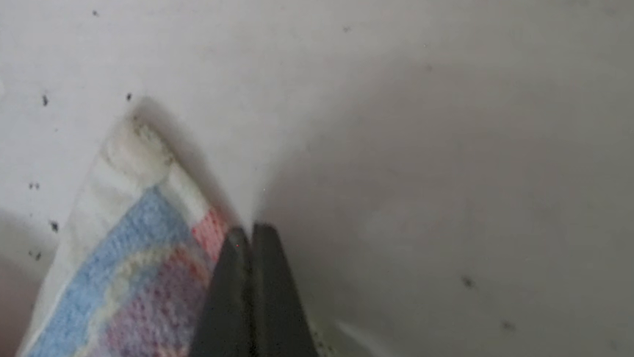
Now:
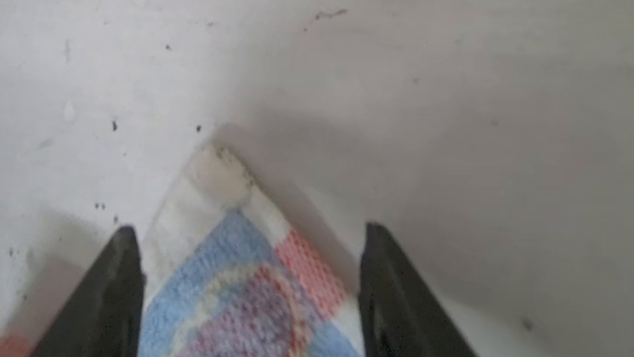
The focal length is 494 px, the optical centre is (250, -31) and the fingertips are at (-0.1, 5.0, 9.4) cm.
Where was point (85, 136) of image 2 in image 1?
[16, 113]
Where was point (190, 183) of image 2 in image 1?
[106, 163]
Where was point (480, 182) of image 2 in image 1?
[414, 134]
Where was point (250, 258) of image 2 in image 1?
[167, 239]
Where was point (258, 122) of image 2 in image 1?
[187, 85]
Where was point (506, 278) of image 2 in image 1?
[446, 233]
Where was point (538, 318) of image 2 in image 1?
[478, 274]
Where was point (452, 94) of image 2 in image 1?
[384, 41]
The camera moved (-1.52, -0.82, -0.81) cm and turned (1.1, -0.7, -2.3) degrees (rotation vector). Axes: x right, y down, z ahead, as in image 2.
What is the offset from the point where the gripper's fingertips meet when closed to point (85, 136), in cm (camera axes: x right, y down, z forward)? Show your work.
In image 1: (16, 113)
Lens distortion: small
With the camera's turn undone = (16, 113) rotated by (-1.1, 0.7, 2.3) degrees = (16, 113)
Parallax in x = 16 - 85 = -69 px
Pixels from centre = 16 - 250 = -234 px
Depth = (focal length · move right - pixels from centre · move ahead) / parallax = (494 · (-1.52) - (-234) · (-0.81)) / (-69) = (-750.88 - 189.54) / (-69) = -940.42 / (-69) = 13.6 cm
Right of the camera ≈ -4.5 cm
Down from the camera ≈ 4.3 cm
Offset = (right, down, depth) - fingertips = (-4.5, 4.3, 13.6) - (-0.1, 5.0, 9.4) = (-4.4, -0.7, 4.2) cm
Between the fingers? no
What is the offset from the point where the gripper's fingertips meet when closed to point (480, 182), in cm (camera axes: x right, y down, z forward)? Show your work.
In image 1: (414, 134)
Lens distortion: small
With the camera's turn undone = (414, 134) rotated by (-1.1, 0.7, 2.3) degrees = (415, 152)
Parallax in x = 415 - 480 = -65 px
Pixels from centre = 415 - 250 = 165 px
Depth = (focal length · move right - pixels from centre · move ahead) / parallax = (494 · (-1.52) - 165 · (-0.81)) / (-65) = (-750.88 - (-133.65)) / (-65) = -617.23 / (-65) = 9.5 cm
Right of the camera ≈ 4.4 cm
Down from the camera ≈ 3.8 cm
Offset = (right, down, depth) - fingertips = (4.4, 3.8, 9.5) - (-0.1, 5.0, 9.4) = (4.5, -1.2, 0.1) cm
Between the fingers? maybe
